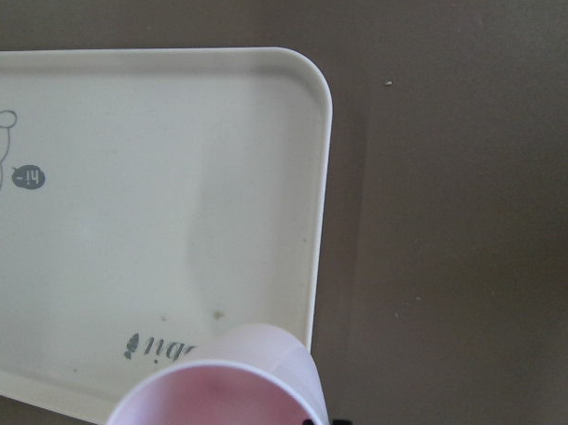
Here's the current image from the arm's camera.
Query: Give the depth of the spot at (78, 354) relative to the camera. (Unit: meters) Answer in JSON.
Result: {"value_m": 0.276}
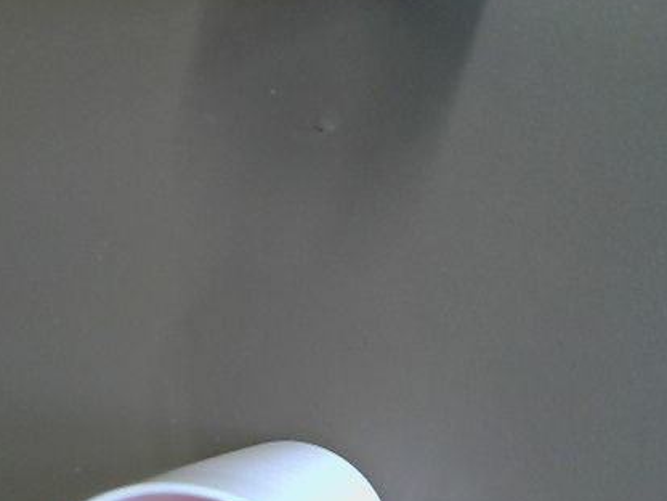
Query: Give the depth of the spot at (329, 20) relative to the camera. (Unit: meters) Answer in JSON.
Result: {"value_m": 0.213}
